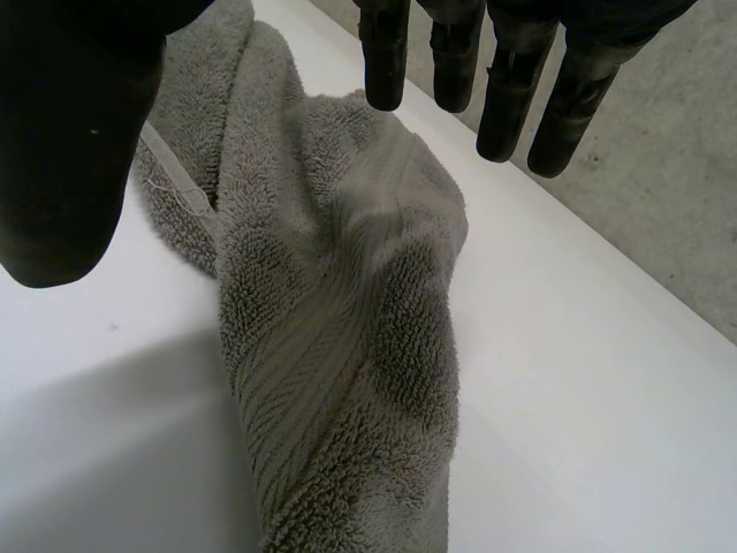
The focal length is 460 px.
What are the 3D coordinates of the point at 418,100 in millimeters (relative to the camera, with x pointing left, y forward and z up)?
(-86, 724, 275)

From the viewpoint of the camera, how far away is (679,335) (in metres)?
0.547

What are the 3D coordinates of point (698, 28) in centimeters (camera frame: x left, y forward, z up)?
(-41.6, 56.0, 30.4)

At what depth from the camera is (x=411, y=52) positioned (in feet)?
2.540

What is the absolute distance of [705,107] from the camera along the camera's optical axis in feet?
1.879

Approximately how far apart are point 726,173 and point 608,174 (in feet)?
0.442

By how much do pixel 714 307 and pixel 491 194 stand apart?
34.9cm

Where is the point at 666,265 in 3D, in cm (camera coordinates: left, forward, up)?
(-42.6, 63.6, 1.0)

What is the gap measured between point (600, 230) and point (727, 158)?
0.171m

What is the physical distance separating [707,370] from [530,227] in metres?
0.256

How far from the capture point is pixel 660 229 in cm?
62.9

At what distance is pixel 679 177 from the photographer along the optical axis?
60.4 cm

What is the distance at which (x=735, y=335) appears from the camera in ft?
1.993

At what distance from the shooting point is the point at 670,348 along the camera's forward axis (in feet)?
1.676

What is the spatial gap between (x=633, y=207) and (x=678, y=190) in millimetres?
57

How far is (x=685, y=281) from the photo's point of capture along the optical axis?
626 mm

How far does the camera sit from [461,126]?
73.3 cm

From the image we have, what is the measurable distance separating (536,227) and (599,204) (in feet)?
0.529
